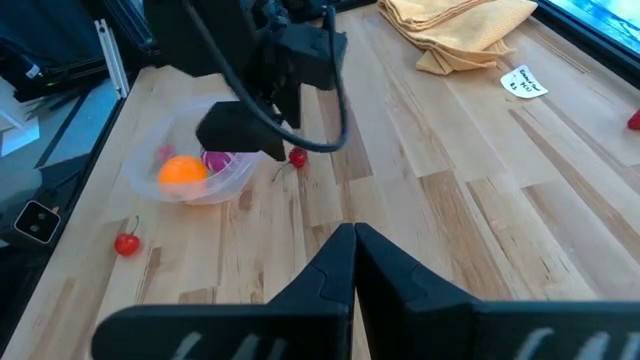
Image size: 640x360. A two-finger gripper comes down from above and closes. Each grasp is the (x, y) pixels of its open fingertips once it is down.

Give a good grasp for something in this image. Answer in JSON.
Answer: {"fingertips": [[113, 262], [145, 231]]}

